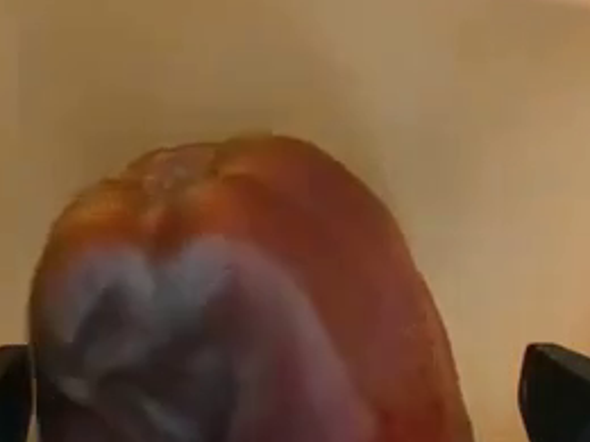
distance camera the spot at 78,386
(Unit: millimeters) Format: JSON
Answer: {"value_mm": 96}
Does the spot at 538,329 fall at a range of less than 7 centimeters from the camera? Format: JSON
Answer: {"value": false}
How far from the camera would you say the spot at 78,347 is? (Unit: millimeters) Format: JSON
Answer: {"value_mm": 96}
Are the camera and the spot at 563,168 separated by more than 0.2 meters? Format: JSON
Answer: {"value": false}
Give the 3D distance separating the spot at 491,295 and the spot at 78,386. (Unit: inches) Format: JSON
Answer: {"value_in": 3.1}
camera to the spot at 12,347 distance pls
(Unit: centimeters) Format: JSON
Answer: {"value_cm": 9.8}
